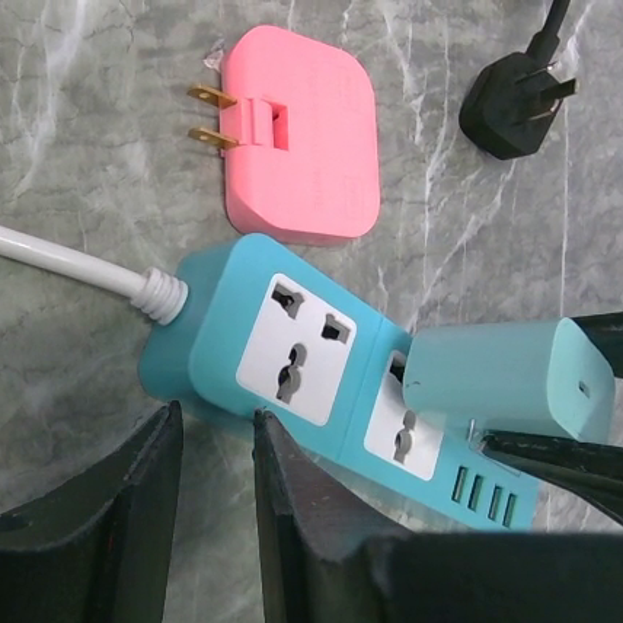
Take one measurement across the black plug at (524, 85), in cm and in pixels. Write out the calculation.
Real size ≈ 5.6 cm
Opposite edges: (484, 151), (556, 35)
Size in the image = √((556 - 484)² + (151 - 35)²) = 137 px
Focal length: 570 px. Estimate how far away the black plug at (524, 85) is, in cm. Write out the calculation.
Depth = focal length · real size / size in the image = 570 · 5.6 / 137 = 23.3 cm
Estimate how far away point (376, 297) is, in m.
0.219
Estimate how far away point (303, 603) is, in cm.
4.9
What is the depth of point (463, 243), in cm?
24.9
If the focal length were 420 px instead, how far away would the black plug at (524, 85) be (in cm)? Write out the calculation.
Depth = focal length · real size / size in the image = 420 · 5.6 / 137 = 17.2 cm
